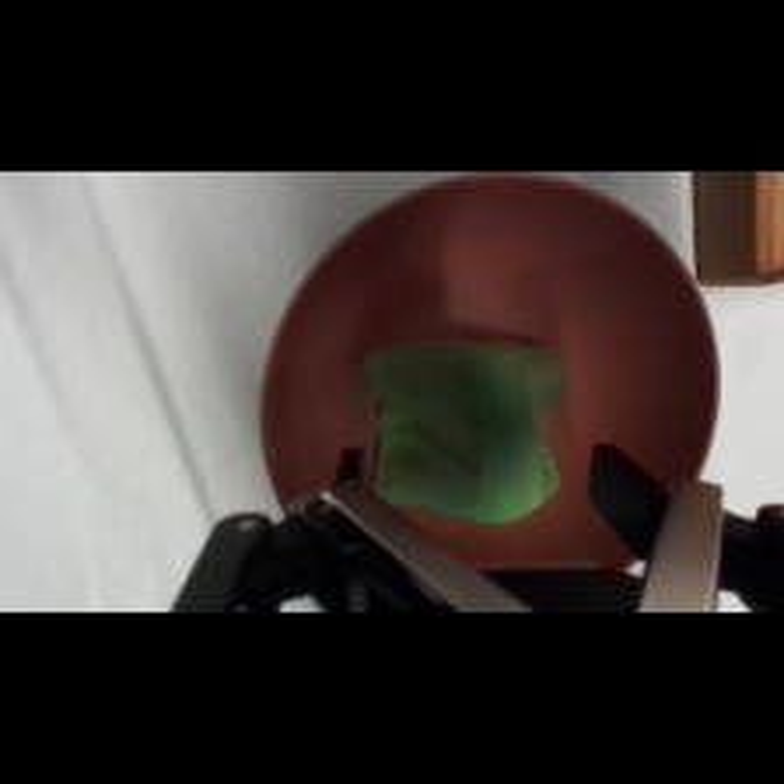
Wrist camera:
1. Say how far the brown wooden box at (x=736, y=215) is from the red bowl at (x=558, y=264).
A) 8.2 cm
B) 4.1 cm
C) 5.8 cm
A
